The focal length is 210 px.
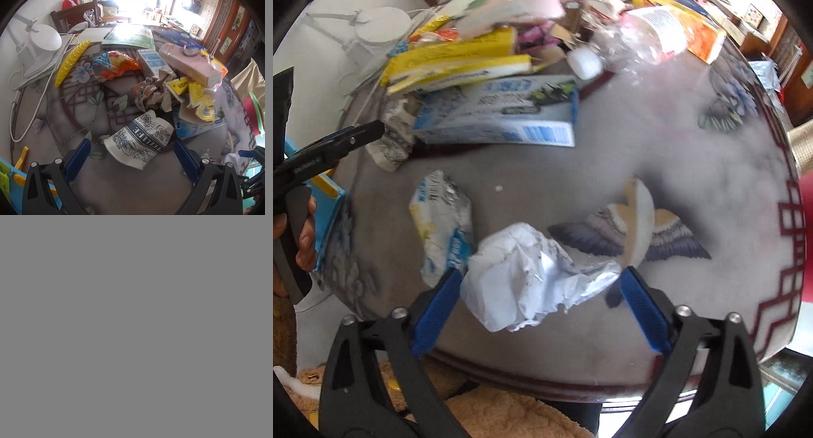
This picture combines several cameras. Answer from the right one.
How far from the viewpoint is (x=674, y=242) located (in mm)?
130

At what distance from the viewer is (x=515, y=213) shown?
0.521 ft

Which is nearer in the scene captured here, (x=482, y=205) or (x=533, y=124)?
(x=533, y=124)

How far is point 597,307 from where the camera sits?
0.133 m

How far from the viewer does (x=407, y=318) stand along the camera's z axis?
2.43 inches

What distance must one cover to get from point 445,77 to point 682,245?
0.728 ft

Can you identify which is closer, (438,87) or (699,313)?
(699,313)

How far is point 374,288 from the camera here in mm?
177

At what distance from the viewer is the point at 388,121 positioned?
15.8 cm

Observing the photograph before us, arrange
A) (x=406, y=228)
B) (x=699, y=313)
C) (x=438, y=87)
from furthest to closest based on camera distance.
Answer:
(x=406, y=228) → (x=438, y=87) → (x=699, y=313)

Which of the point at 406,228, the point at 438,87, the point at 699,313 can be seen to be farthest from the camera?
the point at 406,228

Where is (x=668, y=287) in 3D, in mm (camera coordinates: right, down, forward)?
(94, 56, 125)

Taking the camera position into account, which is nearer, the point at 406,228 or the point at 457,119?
the point at 457,119

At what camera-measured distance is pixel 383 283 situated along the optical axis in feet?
0.573

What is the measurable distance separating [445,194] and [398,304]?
0.138m

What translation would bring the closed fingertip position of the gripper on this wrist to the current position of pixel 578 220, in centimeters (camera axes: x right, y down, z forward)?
(2.6, -3.0, 1.9)

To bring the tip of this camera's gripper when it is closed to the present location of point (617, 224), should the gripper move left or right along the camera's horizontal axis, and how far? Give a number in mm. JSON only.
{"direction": "right", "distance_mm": 53}

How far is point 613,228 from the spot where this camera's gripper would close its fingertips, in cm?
5.7

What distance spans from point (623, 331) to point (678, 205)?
0.103 meters

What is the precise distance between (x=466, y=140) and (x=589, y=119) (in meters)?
0.110

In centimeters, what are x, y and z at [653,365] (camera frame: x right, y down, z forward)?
(8.8, 12.1, 11.2)

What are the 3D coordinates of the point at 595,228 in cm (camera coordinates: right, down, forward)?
(3.9, 1.2, 14.5)

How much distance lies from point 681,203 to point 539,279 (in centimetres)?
12.0

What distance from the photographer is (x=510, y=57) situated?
128mm

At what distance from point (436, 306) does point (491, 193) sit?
106 millimetres

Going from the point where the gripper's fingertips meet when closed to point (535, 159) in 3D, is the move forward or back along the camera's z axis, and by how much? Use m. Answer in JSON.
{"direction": "forward", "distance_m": 0.035}

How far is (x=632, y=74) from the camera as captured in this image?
0.537 ft
